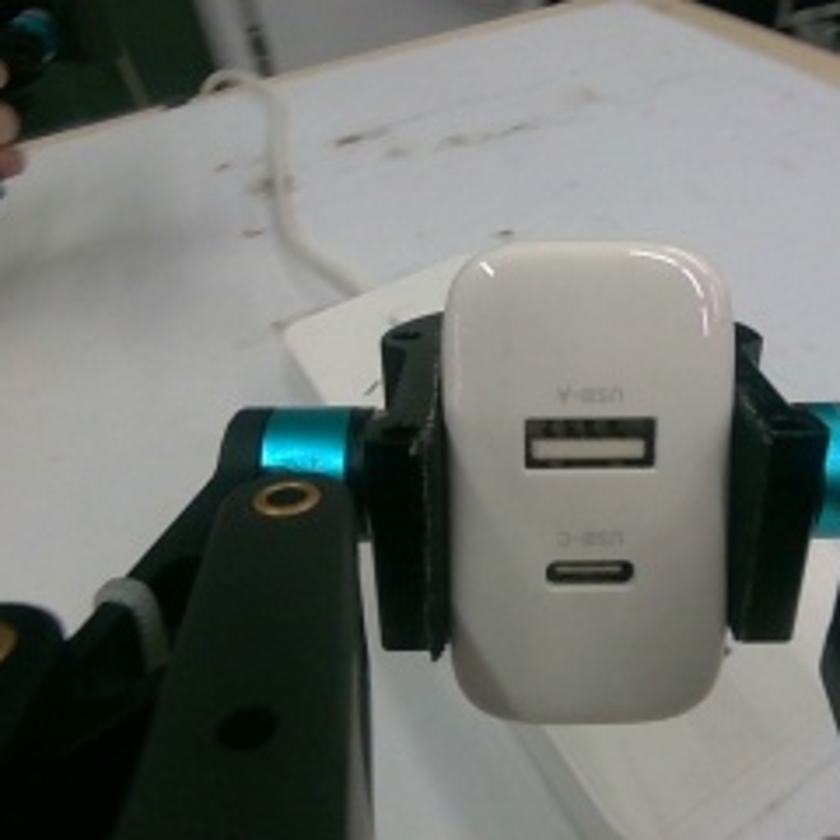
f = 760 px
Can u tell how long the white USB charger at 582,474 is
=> Roughly 60 millimetres
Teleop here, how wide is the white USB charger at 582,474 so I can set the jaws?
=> Roughly 34 millimetres
